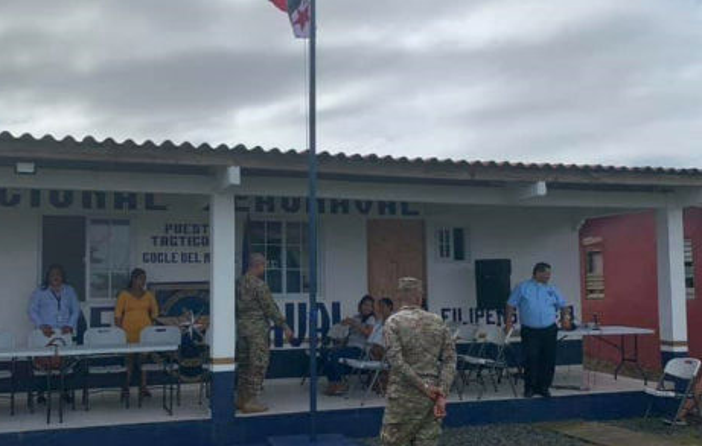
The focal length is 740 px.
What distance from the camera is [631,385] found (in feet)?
32.1

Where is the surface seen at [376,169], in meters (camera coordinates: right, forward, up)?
(0.26, 7.61, 0.55)

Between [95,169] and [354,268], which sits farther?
[354,268]

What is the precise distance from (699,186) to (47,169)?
7550 millimetres

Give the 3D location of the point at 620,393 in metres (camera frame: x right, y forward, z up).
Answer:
(3.26, 9.13, -2.07)

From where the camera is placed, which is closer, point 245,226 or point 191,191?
point 191,191

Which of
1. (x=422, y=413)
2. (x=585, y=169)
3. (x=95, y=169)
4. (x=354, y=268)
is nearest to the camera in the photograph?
(x=422, y=413)

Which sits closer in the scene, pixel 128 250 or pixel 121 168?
pixel 121 168

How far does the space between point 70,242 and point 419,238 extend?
4.83 metres

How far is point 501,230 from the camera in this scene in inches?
450

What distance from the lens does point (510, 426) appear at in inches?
334

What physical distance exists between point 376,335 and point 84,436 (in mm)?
3473

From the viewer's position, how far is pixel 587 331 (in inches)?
371

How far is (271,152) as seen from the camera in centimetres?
713

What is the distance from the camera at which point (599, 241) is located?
17071 mm

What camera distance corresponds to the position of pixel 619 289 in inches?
640

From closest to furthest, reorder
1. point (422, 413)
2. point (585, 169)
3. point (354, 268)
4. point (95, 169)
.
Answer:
point (422, 413) → point (95, 169) → point (585, 169) → point (354, 268)

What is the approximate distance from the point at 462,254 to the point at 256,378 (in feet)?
14.9

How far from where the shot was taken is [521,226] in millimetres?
11574

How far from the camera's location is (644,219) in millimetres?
15774

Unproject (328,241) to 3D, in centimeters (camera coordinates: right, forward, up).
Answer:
(-32, 1027, -26)

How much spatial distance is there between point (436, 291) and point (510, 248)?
146 cm

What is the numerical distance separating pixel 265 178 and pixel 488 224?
459cm
